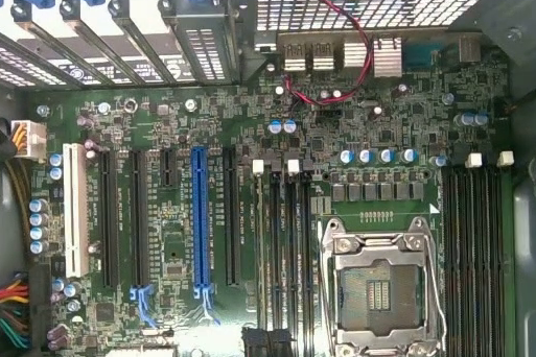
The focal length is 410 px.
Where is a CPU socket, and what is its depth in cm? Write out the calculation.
Pixel: (383, 314)
Opposite edges: (322, 296), (439, 293)
Size in the image = sqrt((439 - 322)^2 + (296 - 293)^2) = 117 px
Real size: about 7.6 cm
Distance from the camera = focal length * real size / size in the image = 410 * 7.6 / 117 = 26.6 cm
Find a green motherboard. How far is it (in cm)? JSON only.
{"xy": [148, 132], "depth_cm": 27.6}
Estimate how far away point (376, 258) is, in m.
0.26
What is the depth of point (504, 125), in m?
0.27
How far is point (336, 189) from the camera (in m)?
0.27
